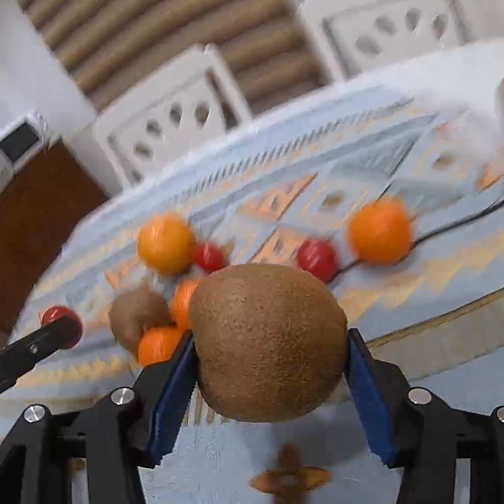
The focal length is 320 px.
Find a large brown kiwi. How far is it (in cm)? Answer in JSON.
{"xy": [268, 325], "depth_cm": 9.4}
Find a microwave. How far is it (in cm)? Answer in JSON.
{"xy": [16, 145], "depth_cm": 119.2}
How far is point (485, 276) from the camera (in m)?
0.15
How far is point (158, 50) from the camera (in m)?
1.37
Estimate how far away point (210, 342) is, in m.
0.10
